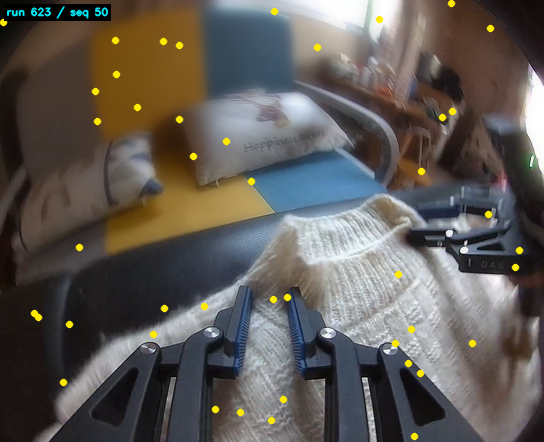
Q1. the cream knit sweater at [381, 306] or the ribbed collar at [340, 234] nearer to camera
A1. The cream knit sweater

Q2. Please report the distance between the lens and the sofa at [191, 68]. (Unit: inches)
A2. 19.2 inches

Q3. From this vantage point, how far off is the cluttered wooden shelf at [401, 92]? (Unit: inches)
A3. 39.2 inches

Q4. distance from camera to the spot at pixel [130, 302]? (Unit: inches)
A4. 4.7 inches

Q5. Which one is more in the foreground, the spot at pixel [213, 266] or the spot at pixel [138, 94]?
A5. The spot at pixel [213, 266]

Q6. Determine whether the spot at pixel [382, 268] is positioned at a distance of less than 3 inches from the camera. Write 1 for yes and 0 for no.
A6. 0

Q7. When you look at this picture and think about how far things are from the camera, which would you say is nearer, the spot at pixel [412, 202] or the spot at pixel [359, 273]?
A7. The spot at pixel [359, 273]

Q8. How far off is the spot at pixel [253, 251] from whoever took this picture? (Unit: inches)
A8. 6.1 inches

